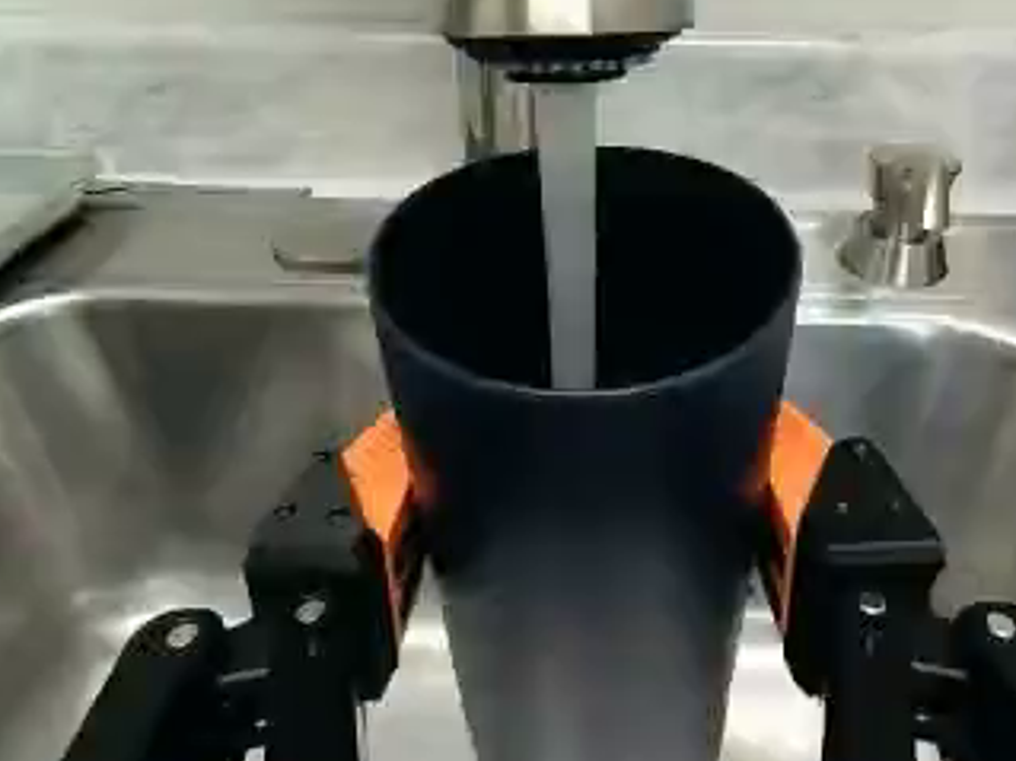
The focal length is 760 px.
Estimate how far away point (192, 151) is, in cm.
47.5
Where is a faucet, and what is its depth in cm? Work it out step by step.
Pixel: (896, 240)
Endpoints: (890, 284), (907, 145)
Apparent span = sqrt((907 - 890)**2 + (284 - 145)**2) = 140 px
Real span ~ 6.8 cm
Distance from the camera = focal length * real span / apparent span = 760 * 6.8 / 140 = 36.9 cm
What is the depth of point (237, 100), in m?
0.460
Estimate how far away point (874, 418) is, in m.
0.374
